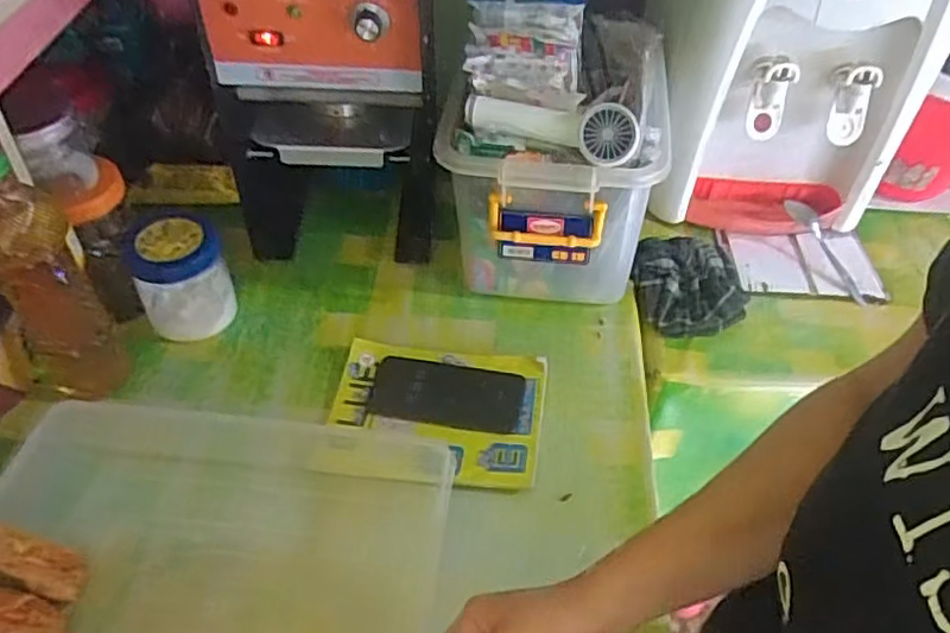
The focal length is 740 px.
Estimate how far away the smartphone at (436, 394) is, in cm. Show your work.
Edge pixels: (372, 382), (523, 407)
True size across the view ≈ 15.8 cm
Size in pixels = √((523 − 372)² + (407 − 382)²) = 153 px
Depth = focal length × true size ÷ size in pixels = 740 × 15.8 ÷ 153 = 76.4 cm
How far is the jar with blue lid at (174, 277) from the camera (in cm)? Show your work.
Edge pixels: (161, 213), (204, 340)
True size across the view ≈ 14.2 cm
Size in pixels = √((204 − 161)² + (340 − 213)²) = 134 px
Depth = focal length × true size ÷ size in pixels = 740 × 14.2 ÷ 134 = 78.4 cm
